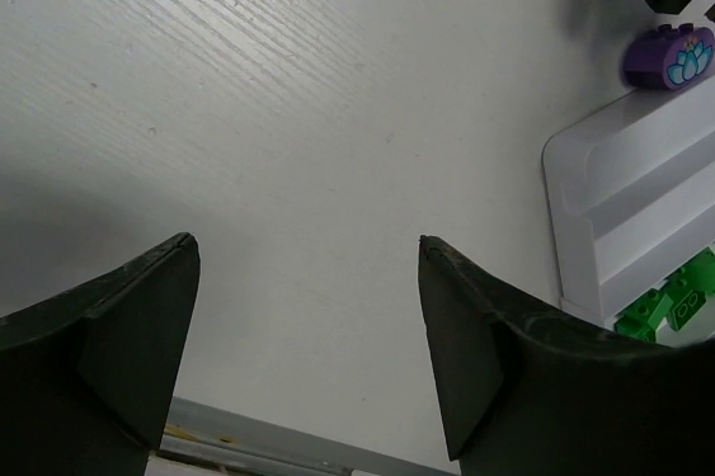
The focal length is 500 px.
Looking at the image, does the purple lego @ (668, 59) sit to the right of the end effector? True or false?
True.

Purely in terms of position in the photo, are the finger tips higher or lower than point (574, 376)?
Higher.

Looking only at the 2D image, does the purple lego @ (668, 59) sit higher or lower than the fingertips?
Higher.

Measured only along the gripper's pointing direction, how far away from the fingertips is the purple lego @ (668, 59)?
About 22.9 cm.

